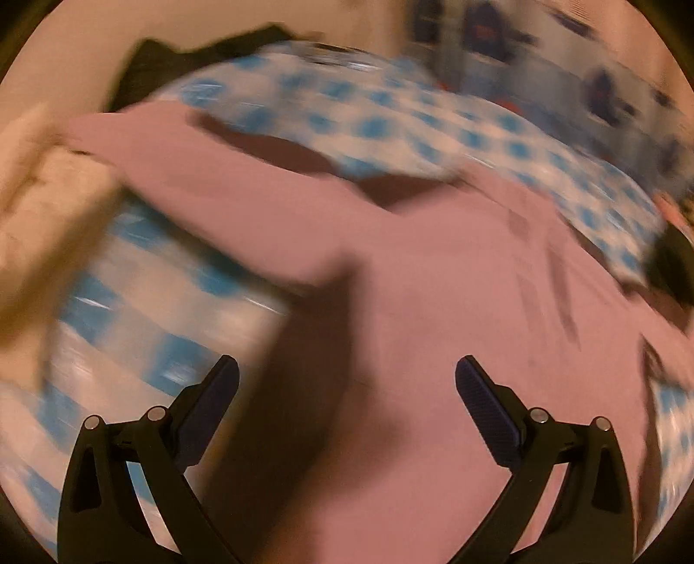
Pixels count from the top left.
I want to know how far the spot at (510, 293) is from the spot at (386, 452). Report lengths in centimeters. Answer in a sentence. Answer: The vector from the spot at (510, 293) to the spot at (386, 452) has a length of 19.1 centimeters.
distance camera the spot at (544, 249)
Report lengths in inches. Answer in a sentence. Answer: Measured from the camera, the spot at (544, 249) is 10.7 inches away.
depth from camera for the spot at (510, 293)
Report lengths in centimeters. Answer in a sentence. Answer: The spot at (510, 293) sits 23.3 centimeters from the camera.
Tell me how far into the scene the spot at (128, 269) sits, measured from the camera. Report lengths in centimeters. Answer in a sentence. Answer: Seen from the camera, the spot at (128, 269) lies at a depth of 19.8 centimeters.
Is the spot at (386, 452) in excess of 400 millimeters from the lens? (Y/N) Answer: N.
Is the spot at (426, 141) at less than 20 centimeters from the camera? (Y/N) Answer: N.
